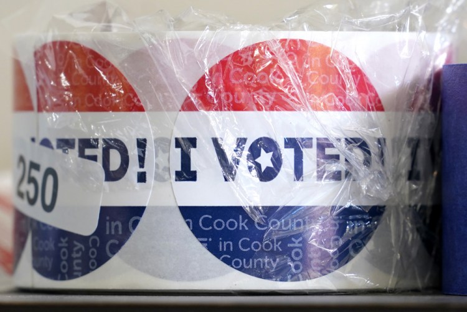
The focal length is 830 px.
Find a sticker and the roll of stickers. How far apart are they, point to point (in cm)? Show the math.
Sticker: at (282, 159), depth ~ 17.8 cm
Roll of stickers: at (226, 162), depth ~ 17.8 cm
Difference in the image plane ~ 1.2 cm
Depth difference = 17.8 - 17.8 = 0.0 cm
Total distance = sqrt(difference in the image plane**2 + depth difference**2) = sqrt(1.2**2 + 0.0**2) = 1.2 cm
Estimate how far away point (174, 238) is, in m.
0.178
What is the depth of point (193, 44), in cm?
17.9
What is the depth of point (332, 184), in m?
0.178
